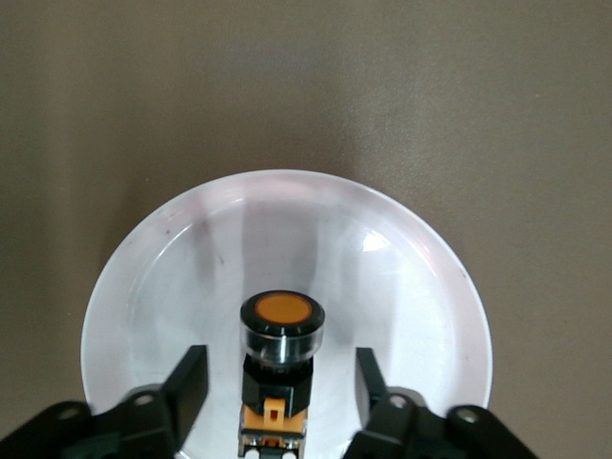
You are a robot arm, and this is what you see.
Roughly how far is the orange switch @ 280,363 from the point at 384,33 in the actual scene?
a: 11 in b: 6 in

b: 6 in

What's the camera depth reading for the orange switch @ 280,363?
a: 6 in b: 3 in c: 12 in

a: 6 in

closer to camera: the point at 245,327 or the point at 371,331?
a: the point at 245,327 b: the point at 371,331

a: the point at 245,327

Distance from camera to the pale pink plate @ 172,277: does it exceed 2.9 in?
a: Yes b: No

a: Yes

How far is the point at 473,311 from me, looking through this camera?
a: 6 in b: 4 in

a: 6 in

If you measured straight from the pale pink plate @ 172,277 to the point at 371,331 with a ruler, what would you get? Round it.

4 in

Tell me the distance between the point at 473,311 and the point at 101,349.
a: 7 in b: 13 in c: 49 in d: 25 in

a: 7 in

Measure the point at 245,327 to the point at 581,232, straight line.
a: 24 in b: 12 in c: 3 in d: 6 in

d: 6 in

